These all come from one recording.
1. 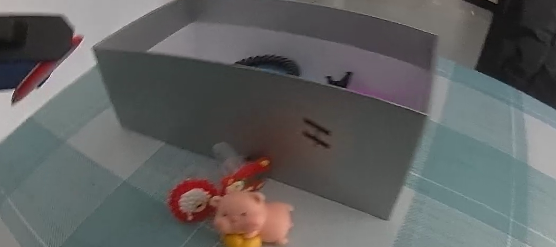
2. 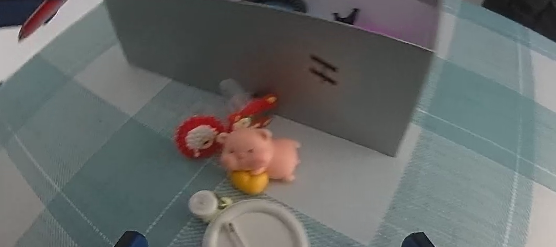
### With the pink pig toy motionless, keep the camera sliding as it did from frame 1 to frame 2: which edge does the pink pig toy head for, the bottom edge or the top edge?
The top edge.

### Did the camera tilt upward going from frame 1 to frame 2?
No.

